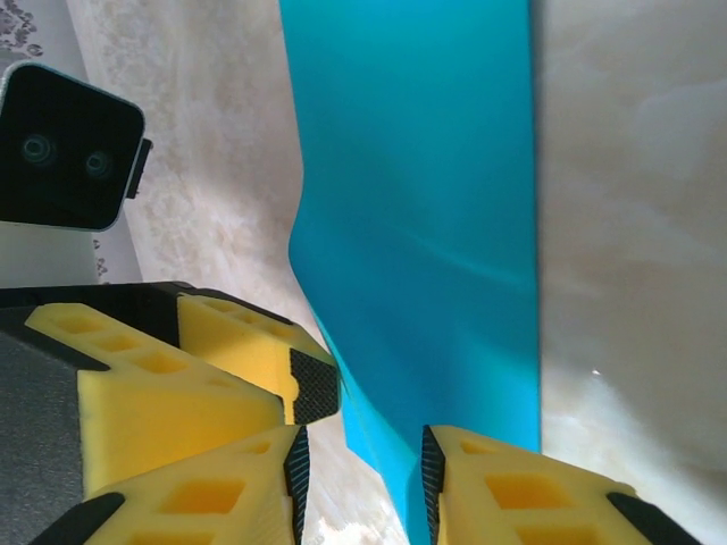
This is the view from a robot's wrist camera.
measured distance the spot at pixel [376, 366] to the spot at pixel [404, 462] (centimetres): 3.8
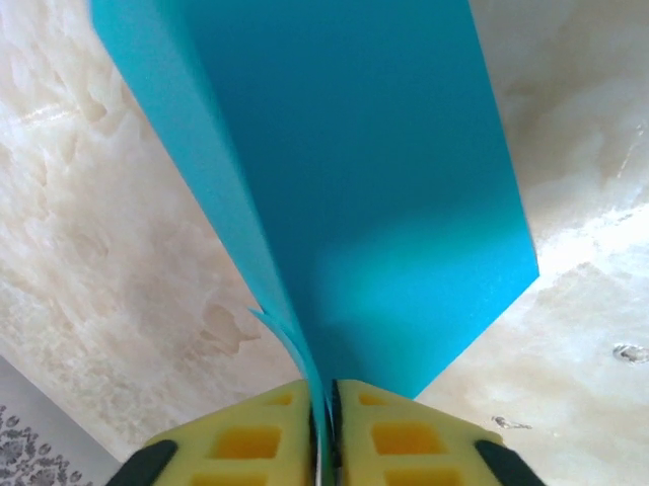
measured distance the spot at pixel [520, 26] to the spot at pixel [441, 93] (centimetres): 1.8
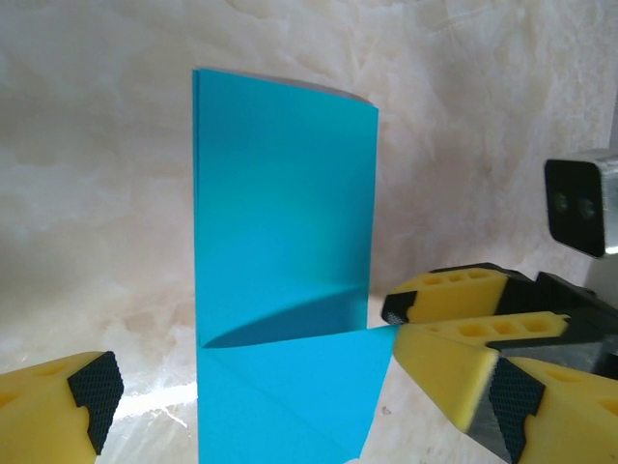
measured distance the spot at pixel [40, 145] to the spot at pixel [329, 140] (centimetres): 11.5
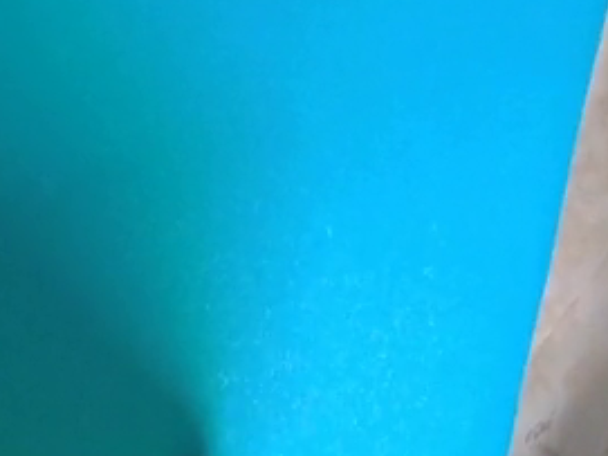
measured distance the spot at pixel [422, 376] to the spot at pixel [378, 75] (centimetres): 5.0
